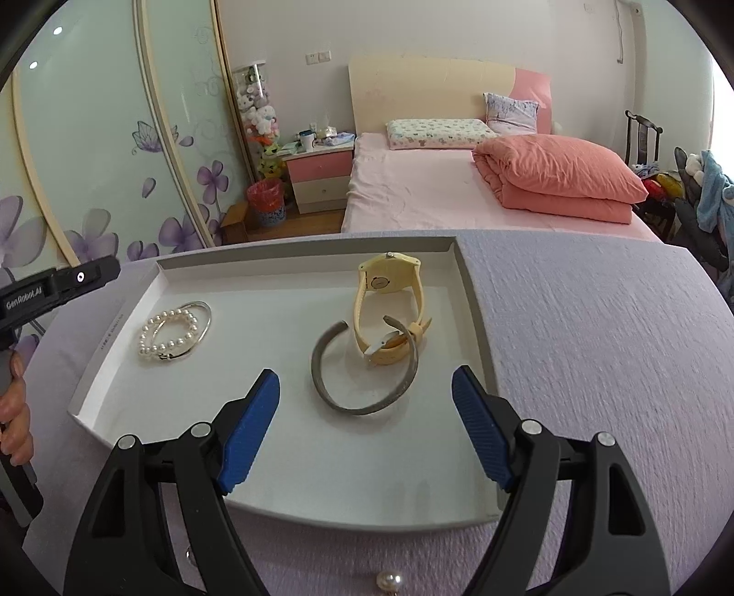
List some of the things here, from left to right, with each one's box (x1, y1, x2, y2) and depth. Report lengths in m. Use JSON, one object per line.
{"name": "white tray", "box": [69, 237, 500, 530], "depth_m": 0.135}
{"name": "pearl bracelet", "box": [138, 301, 212, 361], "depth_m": 0.203}
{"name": "red trash bin", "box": [246, 178, 286, 227], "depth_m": 1.701}
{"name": "pink white nightstand", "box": [282, 142, 354, 214], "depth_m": 1.741}
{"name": "silver open bangle", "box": [311, 316, 418, 416], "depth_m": 0.207}
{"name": "bed", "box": [342, 56, 659, 241], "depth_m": 1.081}
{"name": "yellow wristwatch", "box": [353, 252, 432, 365], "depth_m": 0.211}
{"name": "patterned pillow", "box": [387, 119, 497, 149], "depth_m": 1.418}
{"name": "pink folded quilt", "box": [473, 135, 647, 224], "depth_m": 0.751}
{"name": "patterned pillow", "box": [484, 93, 540, 135], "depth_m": 1.453}

